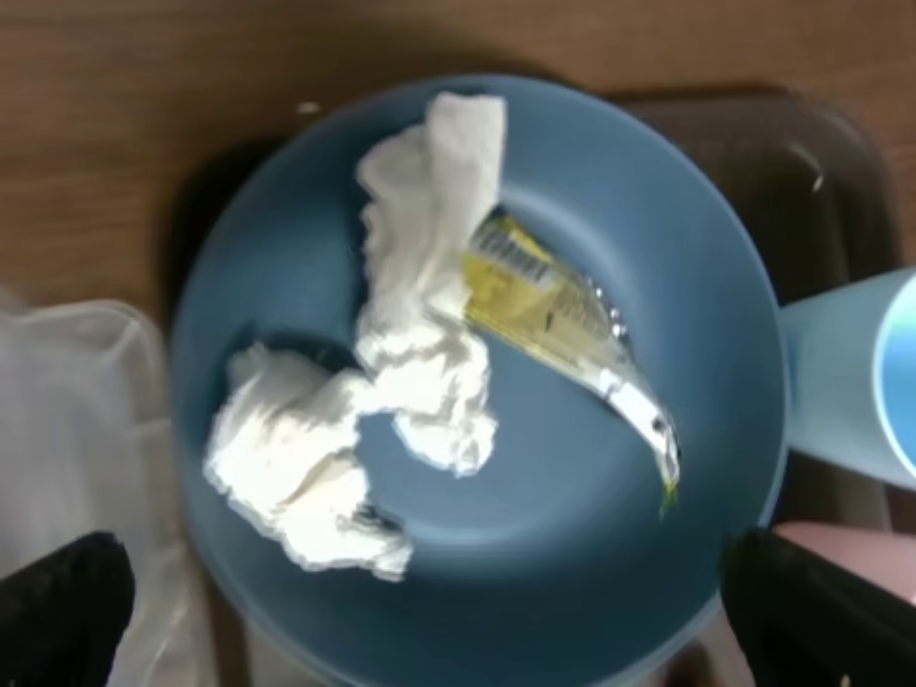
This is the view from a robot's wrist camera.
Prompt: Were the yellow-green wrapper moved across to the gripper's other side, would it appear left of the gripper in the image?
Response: Yes

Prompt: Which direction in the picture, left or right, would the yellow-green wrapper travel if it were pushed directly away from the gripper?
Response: Right

